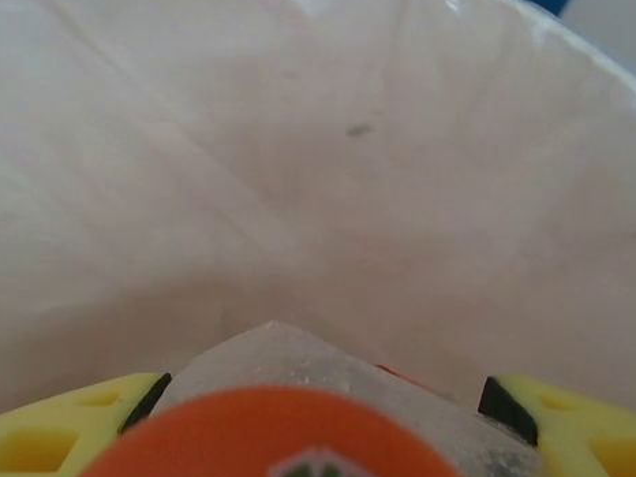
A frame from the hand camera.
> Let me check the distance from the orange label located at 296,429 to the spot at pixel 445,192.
approx 4.0in
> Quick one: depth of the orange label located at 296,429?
Approximately 2.3in.
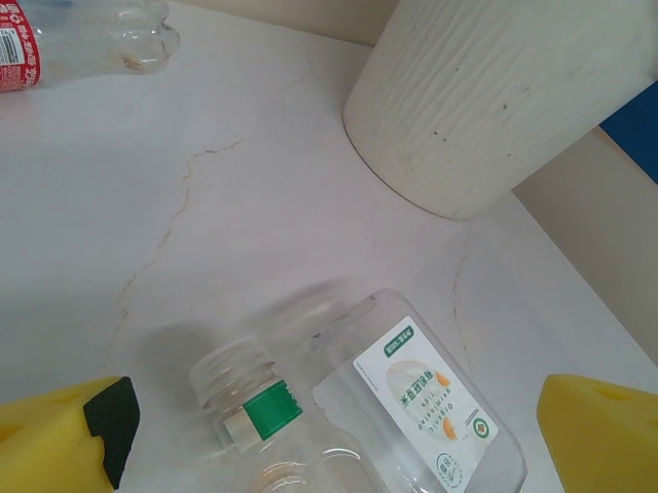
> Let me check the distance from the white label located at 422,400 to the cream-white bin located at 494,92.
approx 10.0in
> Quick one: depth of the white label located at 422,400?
Approximately 9.0in.
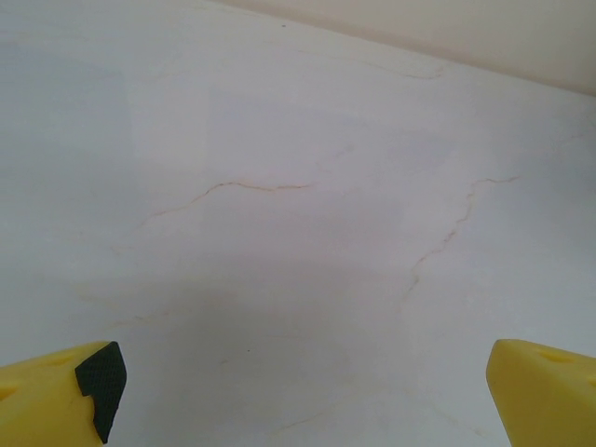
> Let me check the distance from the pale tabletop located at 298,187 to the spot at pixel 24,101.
approx 8.6in
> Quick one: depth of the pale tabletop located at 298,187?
Approximately 11.3in.
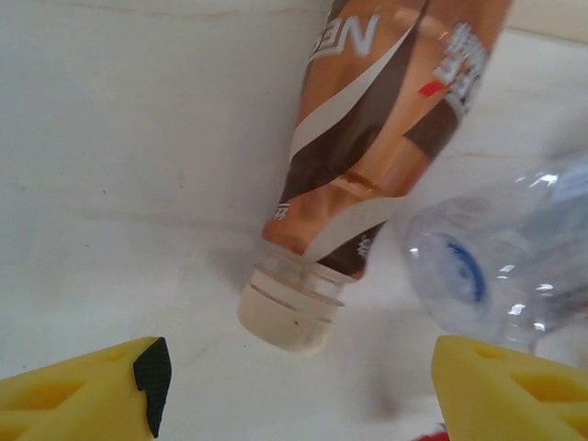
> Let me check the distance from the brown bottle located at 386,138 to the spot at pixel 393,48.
approx 1.0in
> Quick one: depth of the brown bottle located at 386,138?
Approximately 4.1in.
